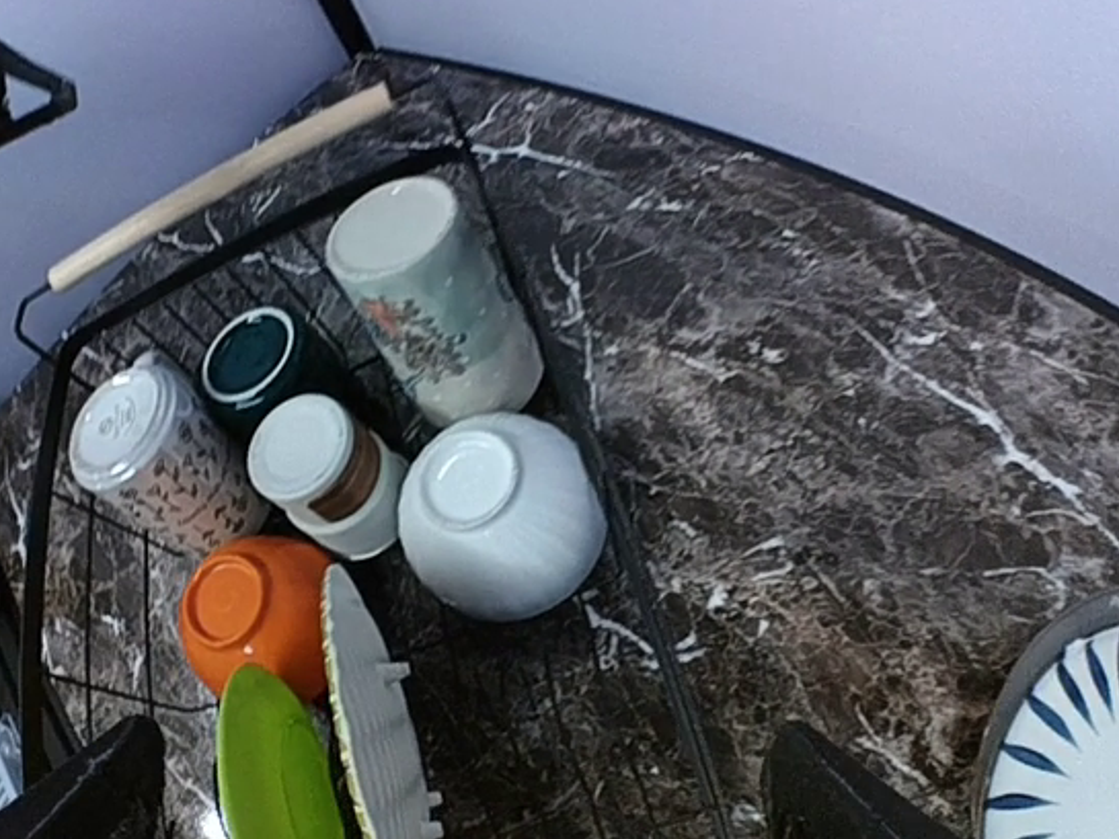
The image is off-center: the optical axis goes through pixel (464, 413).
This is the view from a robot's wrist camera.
Prompt: What is the 3D position of the patterned mug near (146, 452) relative to the camera, given as x, y, z in meters with axes x right, y down, z forward?
Response: (-0.177, 0.022, 0.366)

